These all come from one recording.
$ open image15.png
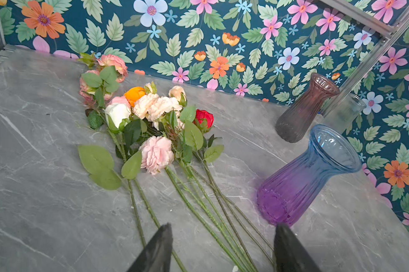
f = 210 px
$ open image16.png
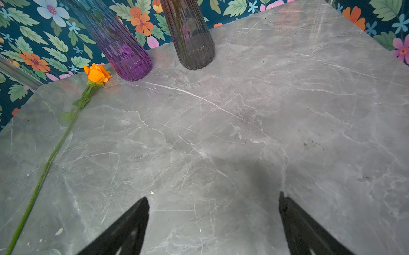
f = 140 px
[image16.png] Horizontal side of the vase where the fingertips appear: right
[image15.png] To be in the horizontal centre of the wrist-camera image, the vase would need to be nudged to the left.
